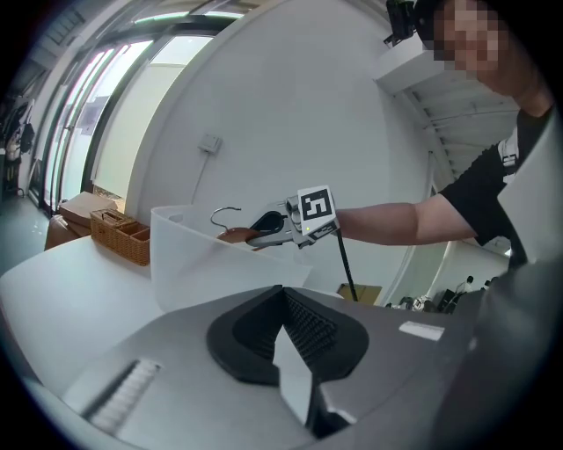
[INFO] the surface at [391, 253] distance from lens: 102.8 cm
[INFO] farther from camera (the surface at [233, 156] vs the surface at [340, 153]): the surface at [340, 153]
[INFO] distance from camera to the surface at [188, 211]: 41.6 cm
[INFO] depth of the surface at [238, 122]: 54.6 cm
